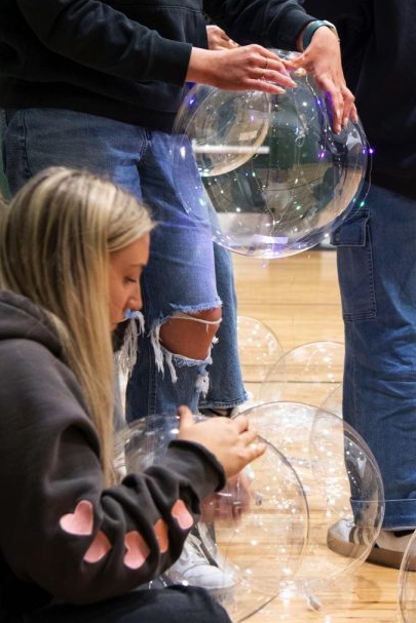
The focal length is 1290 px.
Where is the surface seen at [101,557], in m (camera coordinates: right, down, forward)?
(-0.12, 0.28, 1.50)

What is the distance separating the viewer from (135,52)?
7.39 feet

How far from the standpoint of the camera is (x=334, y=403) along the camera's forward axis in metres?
3.13

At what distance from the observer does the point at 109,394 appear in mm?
1661

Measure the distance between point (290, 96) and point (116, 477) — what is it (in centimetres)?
87

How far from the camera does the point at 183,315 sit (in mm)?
2445

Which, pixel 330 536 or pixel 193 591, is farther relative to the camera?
pixel 330 536

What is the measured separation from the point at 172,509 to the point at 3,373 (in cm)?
28

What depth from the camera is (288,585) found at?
2033 mm

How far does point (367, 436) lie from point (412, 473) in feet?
0.37

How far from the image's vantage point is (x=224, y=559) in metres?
1.86

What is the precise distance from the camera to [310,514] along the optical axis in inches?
80.4

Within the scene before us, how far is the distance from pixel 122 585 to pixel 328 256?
10.5m

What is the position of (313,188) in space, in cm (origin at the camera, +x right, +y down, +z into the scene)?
(20, -23, 240)

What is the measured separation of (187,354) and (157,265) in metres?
0.19

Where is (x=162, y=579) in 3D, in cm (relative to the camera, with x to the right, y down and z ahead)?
(-6, 36, 176)

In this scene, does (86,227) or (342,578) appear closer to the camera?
(86,227)

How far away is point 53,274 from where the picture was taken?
1630 millimetres

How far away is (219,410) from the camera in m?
3.11

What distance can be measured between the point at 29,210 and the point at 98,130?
2.47ft
